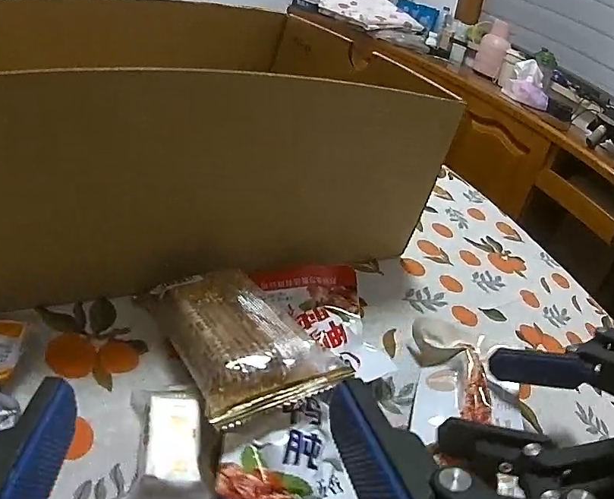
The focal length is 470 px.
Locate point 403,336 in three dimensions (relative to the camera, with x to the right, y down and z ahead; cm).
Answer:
(5.9, 5.1, 27.3)

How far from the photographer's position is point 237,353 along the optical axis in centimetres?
17.8

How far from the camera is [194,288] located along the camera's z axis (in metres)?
0.215

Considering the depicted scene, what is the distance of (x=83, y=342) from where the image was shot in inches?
7.87

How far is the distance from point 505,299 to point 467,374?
13.0cm

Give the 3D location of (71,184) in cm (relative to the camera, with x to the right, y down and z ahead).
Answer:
(-9.7, -2.8, 17.6)

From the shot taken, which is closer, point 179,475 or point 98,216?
point 179,475

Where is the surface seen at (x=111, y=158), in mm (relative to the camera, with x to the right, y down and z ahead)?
(-79, -38, 178)

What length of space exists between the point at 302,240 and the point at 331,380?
0.348 ft

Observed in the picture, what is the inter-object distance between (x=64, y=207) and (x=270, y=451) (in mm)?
133

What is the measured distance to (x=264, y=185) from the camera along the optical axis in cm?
23.2

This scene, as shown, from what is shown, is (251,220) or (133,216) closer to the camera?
(133,216)

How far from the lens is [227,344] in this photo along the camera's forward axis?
18.2 centimetres

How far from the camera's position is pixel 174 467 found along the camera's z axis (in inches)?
5.97

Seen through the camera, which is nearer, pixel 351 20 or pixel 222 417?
pixel 222 417

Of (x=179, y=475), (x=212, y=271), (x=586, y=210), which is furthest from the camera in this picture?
(x=586, y=210)

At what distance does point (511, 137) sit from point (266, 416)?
1.445 m

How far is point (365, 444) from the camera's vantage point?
0.095 metres

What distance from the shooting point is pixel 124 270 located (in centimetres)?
22.0

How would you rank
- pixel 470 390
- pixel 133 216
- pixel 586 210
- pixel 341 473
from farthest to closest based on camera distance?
pixel 586 210 > pixel 470 390 > pixel 133 216 > pixel 341 473

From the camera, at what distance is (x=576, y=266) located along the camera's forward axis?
1.385 m

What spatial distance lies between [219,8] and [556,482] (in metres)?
0.423

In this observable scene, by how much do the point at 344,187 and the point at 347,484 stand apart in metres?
0.158
